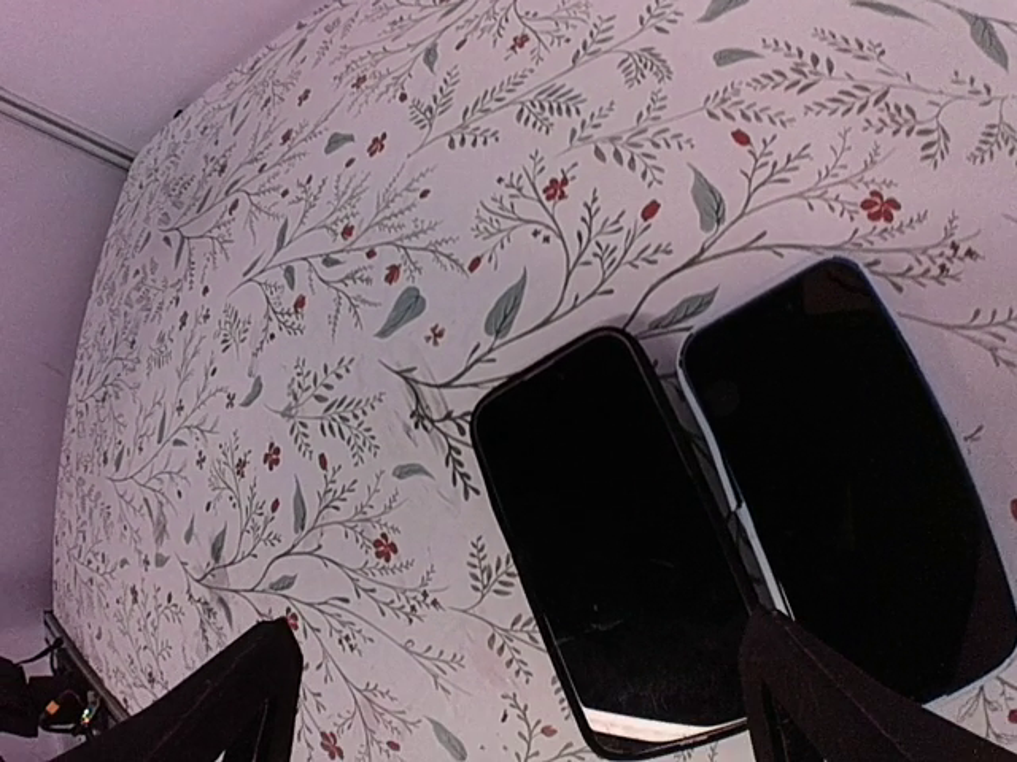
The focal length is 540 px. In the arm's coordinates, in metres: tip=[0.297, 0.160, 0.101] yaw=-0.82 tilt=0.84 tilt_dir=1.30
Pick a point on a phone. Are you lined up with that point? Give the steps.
Phone: pixel (638, 594)
Where the gripper would land if lowered vertically: (650, 589)
Offset right in the image ≈ -0.004 m
Offset up in the image ≈ -0.002 m
Image right, in the arm's axes = (cos(yaw), sin(yaw)) = (cos(-0.82), sin(-0.82)) = (0.682, -0.731)
Image up, in the arm's axes = (-sin(yaw), cos(yaw)) = (0.731, 0.682)
Move = offset right × image right + offset up × image up = -0.004 × (0.682, -0.731) + (-0.002) × (0.731, 0.682) = (-0.004, 0.002) m
Target = tip + move = (0.297, 0.160) + (-0.004, 0.002) = (0.293, 0.162) m
Distance to move = √((-0.004)² + 0.002²) = 0.004 m
Lined up (within 0.02 m)? 0.004 < 0.02, so yes
